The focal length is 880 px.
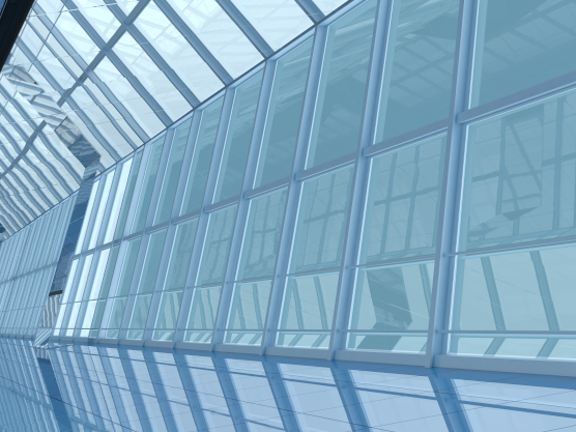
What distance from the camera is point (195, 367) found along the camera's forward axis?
11177 millimetres

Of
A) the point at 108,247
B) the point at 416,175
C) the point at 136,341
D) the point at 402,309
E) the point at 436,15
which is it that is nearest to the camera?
the point at 136,341

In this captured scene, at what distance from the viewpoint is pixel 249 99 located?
37.0 meters

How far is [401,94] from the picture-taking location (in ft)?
134

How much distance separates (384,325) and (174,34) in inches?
1053

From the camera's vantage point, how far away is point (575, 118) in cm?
4713

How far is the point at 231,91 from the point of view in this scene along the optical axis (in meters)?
16.6

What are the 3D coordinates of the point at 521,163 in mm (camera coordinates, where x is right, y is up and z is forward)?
(11647, 2625, 44488)

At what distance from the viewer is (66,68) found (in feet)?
37.1

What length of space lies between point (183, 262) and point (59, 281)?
10.9m

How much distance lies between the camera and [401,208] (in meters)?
38.6

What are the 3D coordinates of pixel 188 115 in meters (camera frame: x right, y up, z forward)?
(-2.14, 2.11, 18.82)

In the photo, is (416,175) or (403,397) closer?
(403,397)

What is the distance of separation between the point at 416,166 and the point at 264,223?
968 cm

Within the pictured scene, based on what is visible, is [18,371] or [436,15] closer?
[18,371]

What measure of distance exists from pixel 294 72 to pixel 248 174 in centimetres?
2463

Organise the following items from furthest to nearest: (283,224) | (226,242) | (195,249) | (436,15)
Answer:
(436,15) → (226,242) → (195,249) → (283,224)

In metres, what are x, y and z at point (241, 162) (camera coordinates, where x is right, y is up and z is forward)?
(-1.80, 2.10, 34.86)

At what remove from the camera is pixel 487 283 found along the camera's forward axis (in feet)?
136

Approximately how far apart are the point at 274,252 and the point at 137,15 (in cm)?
2383

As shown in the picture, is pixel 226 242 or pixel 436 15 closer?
pixel 226 242

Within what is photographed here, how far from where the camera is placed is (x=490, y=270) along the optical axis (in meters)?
41.7

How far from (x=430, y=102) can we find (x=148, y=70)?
30528 mm
